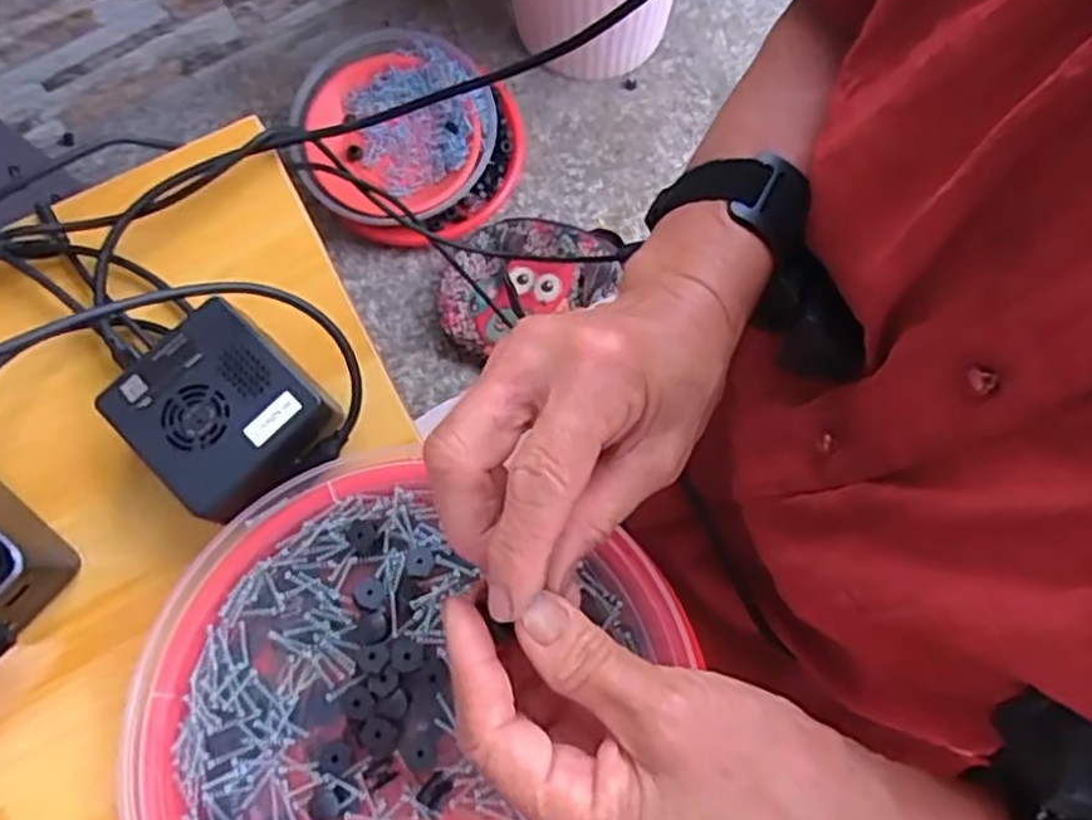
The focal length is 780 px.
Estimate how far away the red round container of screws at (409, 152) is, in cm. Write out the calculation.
Opposite edges: (294, 155), (524, 154)
True span ~ 27.7 cm
Apparent span = sqrt((524 - 294)**2 + (155 - 154)**2) = 230 px
Depth = focal length * true span / apparent span = 780 * 27.7 / 230 = 93.9 cm
